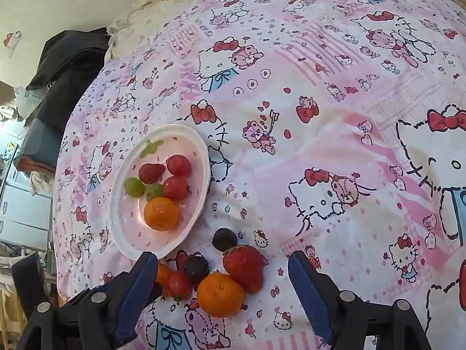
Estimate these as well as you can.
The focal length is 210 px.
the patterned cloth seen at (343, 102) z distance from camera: 17.2 cm.
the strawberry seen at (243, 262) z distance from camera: 17.6 cm.
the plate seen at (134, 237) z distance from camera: 29.0 cm.
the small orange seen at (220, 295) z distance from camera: 16.8 cm.
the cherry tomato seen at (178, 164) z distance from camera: 26.5 cm.
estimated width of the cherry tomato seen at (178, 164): 3.3 cm.
